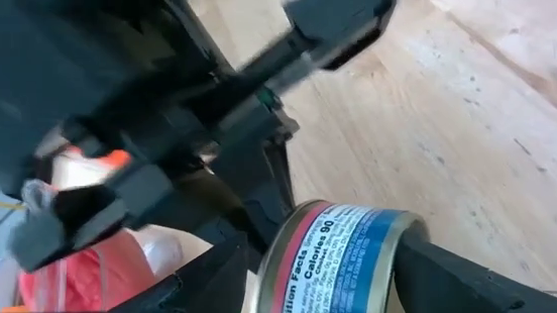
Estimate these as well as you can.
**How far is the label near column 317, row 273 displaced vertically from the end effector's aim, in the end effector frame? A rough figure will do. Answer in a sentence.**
The up/down move of the end effector in its own frame that lines it up with the label near column 317, row 273 is 5 mm down.

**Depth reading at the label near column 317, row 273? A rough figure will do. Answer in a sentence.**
The label near column 317, row 273 is at a depth of 101 mm.

